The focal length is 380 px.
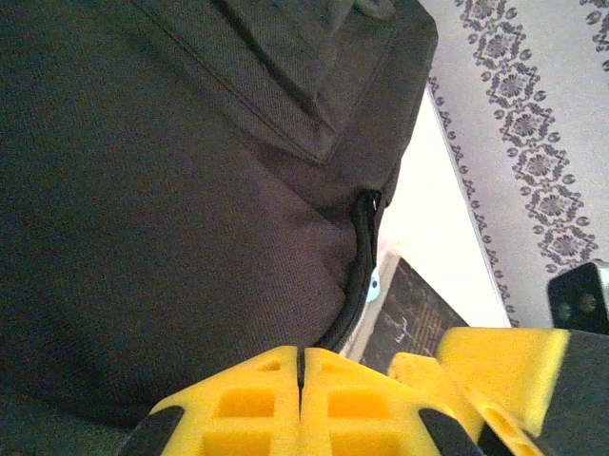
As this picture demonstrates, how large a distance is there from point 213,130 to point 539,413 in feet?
0.575

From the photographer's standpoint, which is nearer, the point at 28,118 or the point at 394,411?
the point at 394,411

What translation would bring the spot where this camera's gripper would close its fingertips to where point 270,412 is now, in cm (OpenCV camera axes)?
(-0.6, 0.0, -2.3)

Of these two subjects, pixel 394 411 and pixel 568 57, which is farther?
pixel 568 57

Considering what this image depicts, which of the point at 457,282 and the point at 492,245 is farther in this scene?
the point at 492,245

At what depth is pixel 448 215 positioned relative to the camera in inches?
19.60

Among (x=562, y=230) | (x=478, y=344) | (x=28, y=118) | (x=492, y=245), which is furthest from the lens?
(x=492, y=245)

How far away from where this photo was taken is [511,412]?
0.357 feet

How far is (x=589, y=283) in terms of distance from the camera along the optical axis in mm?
192

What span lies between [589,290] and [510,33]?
458 mm

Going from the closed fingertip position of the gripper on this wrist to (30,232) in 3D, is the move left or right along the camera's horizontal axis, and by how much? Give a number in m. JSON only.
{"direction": "left", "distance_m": 0.103}

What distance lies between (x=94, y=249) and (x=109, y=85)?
3.03 inches

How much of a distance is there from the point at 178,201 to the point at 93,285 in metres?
0.050

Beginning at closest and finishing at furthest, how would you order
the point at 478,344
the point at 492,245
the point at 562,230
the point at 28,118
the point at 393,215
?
the point at 478,344
the point at 28,118
the point at 393,215
the point at 562,230
the point at 492,245

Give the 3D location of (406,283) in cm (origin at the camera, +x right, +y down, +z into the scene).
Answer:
(11.7, 5.7, 40.4)

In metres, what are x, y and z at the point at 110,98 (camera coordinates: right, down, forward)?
(-0.085, -0.060, 0.168)

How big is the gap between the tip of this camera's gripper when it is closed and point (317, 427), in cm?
3.5

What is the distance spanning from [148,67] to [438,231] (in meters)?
0.397

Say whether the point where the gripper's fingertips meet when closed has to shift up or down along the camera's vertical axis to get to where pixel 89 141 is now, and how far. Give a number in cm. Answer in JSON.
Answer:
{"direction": "up", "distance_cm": 7.3}

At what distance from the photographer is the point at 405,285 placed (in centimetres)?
40.3

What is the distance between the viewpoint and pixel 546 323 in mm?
563

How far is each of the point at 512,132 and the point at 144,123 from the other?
0.535 metres

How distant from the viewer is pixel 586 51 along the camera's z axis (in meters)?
0.451

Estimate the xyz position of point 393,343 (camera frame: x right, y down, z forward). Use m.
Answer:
(0.095, 0.112, 0.373)

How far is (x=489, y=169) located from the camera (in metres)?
0.573

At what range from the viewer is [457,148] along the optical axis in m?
0.599

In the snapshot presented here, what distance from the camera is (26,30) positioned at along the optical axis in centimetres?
15.8
